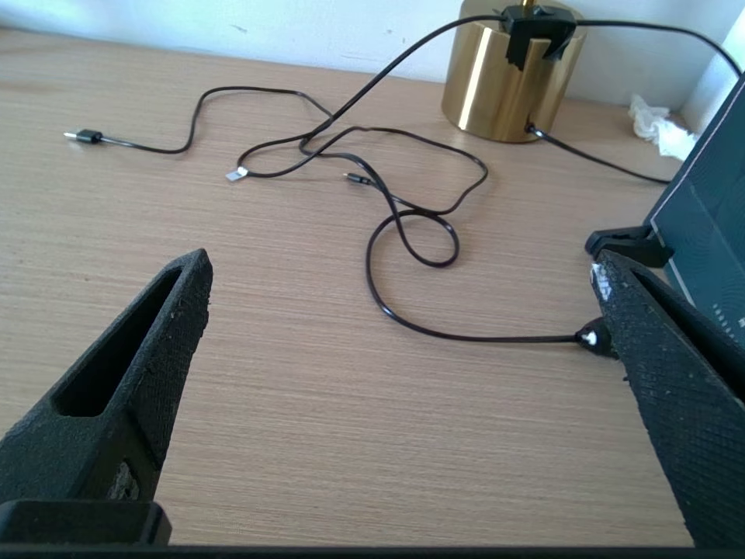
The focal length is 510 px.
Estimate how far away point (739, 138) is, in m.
0.343
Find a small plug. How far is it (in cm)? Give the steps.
Position in the image: (87, 137)
Endpoints: (65, 132), (102, 138)
Size in pixels = √((102 - 65)² + (138 - 132)²) = 37 px
Physical size ≈ 3.5 cm
Depth = focal length · physical size / size in pixels = 510 · 3.5 / 37 = 48.2 cm
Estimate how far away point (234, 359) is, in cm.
31.8
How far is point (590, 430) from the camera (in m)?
0.311
